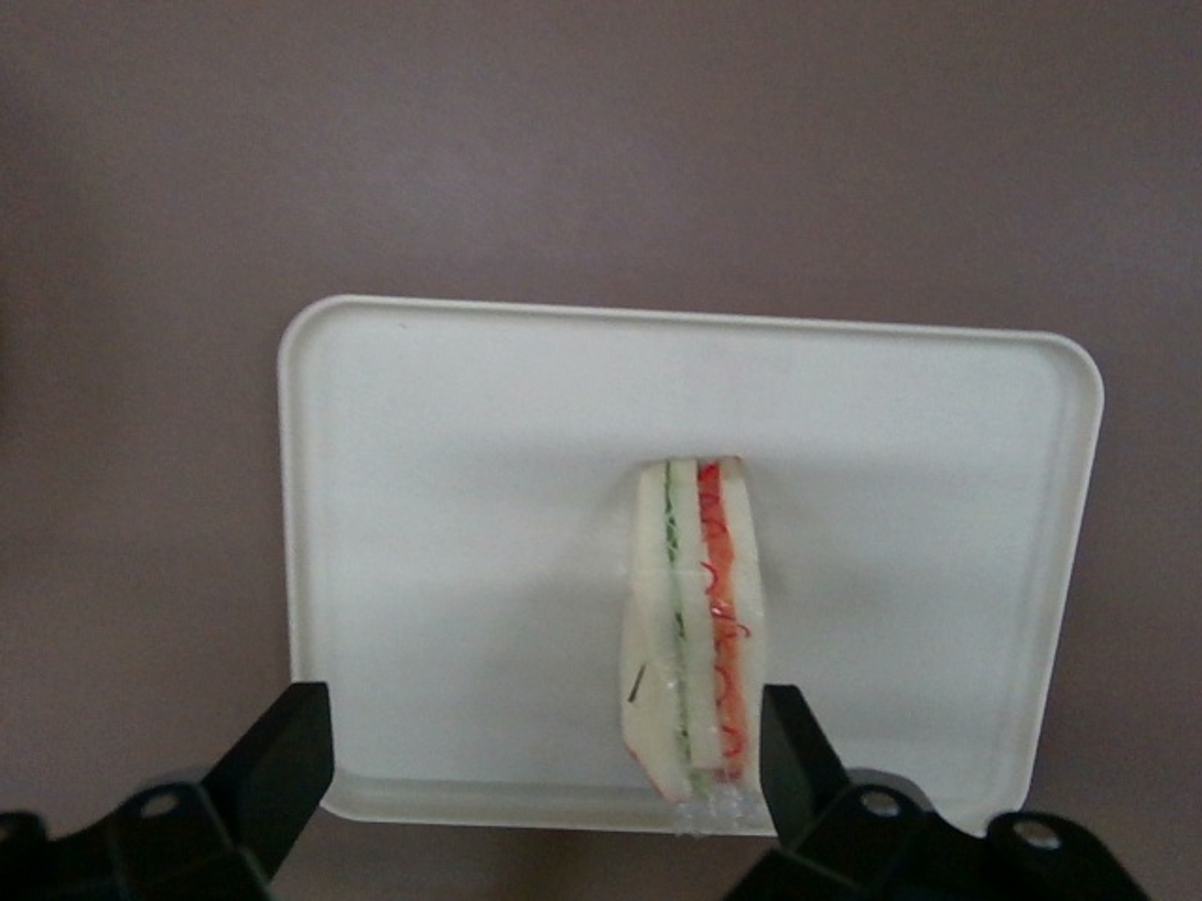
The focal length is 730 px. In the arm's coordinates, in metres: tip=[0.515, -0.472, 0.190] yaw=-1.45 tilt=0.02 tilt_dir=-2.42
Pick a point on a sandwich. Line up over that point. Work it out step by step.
Sandwich: pixel (692, 631)
Where the gripper would land: (574, 498)
Offset right in the image ≈ 0.049 m
Offset up in the image ≈ -0.044 m
Image right, in the arm's axes = (cos(yaw), sin(yaw)) = (cos(-1.45), sin(-1.45)) = (0.121, -0.993)
Image up, in the arm's axes = (-sin(yaw), cos(yaw)) = (0.993, 0.121)
Move = offset right · image right + offset up · image up = 0.049 · (0.121, -0.993) + (-0.044) · (0.993, 0.121) = (-0.038, -0.054) m
Target = tip + move = (0.515, -0.472) + (-0.038, -0.054) = (0.477, -0.526) m
Distance to move = √((-0.038)² + (-0.054)²) = 0.066 m
Lined up before the move (within 0.02 m)? 0.066 ≥ 0.02, so no
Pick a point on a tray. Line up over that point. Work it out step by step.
Tray: pixel (470, 545)
Where the gripper would land: (574, 498)
Offset right in the image ≈ -0.052 m
Offset up in the image ≈ -0.023 m
Image right, in the arm's axes = (cos(yaw), sin(yaw)) = (cos(-1.45), sin(-1.45)) = (0.121, -0.993)
Image up, in the arm's axes = (-sin(yaw), cos(yaw)) = (0.993, 0.121)
Move = offset right · image right + offset up · image up = -0.052 · (0.121, -0.993) + (-0.023) · (0.993, 0.121) = (-0.029, 0.049) m
Target = tip + move = (0.515, -0.472) + (-0.029, 0.049) = (0.486, -0.423) m
Distance to move = √((-0.029)² + 0.049²) = 0.057 m
Lined up before the move (within 0.02 m)? 0.057 ≥ 0.02, so no
